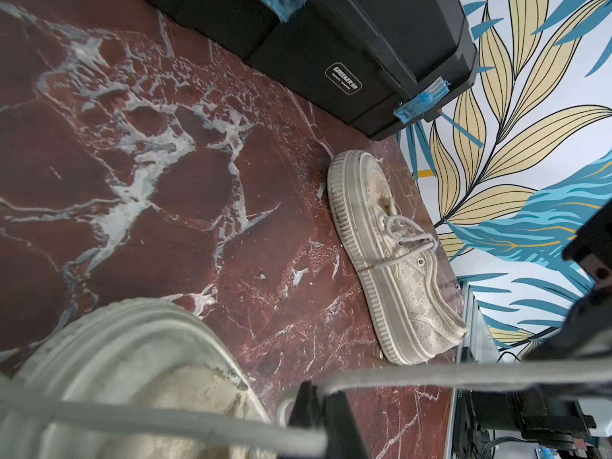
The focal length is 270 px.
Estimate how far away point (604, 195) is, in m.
0.51
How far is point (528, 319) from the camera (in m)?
0.67
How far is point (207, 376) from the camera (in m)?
0.12
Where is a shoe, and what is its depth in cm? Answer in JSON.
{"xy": [418, 327], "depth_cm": 29.4}
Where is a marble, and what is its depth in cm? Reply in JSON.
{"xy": [131, 164], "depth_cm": 16.8}
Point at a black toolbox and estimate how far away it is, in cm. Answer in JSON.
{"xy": [356, 52], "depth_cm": 28.5}
